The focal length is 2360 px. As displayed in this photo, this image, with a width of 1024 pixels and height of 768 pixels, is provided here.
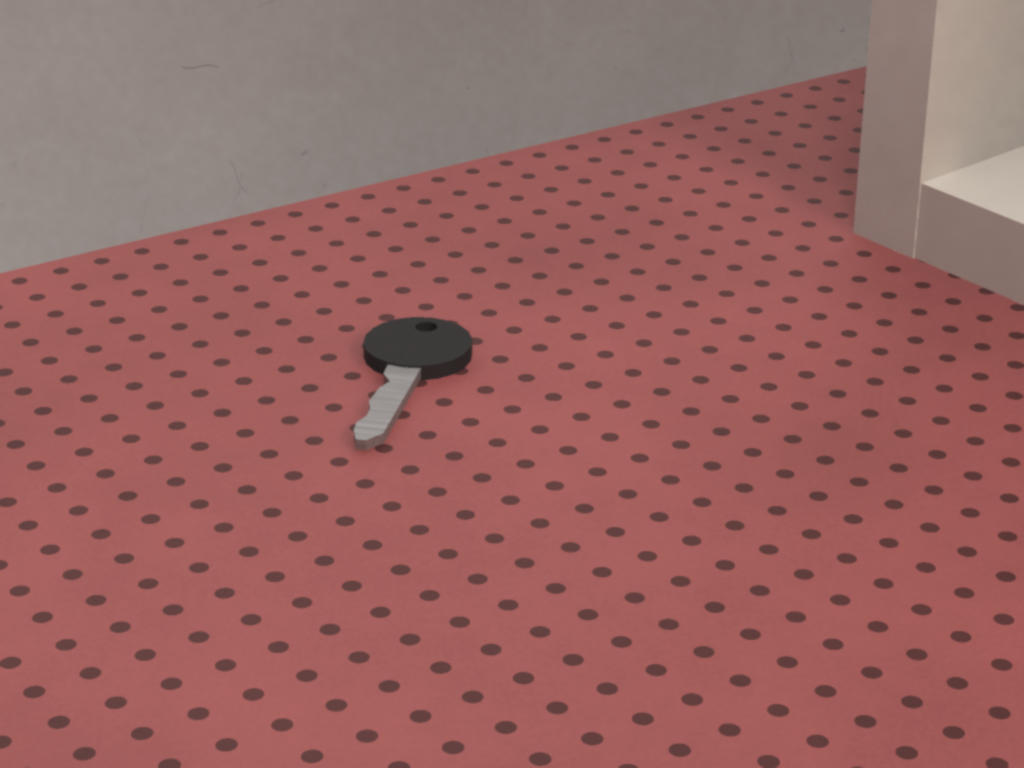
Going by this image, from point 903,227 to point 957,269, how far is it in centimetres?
1.4

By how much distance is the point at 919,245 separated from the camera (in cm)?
45.8

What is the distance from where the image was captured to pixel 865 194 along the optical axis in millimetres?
465

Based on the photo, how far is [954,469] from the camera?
0.386m

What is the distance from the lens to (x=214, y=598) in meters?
0.351

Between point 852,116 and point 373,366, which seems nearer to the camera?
point 373,366

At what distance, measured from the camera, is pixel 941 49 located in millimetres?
442

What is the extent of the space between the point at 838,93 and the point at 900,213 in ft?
0.288

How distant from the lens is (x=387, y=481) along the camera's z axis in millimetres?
382

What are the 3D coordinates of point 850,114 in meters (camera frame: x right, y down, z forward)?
(0.076, -0.060, 0.528)

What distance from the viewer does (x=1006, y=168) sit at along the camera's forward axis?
46.0 centimetres

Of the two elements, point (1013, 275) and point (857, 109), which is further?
point (857, 109)

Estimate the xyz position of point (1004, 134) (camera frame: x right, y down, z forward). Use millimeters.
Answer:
(97, -49, 465)

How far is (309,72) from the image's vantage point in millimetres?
715

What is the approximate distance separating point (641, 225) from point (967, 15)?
77 millimetres

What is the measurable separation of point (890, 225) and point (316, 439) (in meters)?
0.133

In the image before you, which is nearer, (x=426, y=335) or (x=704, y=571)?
(x=704, y=571)

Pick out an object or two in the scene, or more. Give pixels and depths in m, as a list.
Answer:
- key [407, 365]: 0.412 m
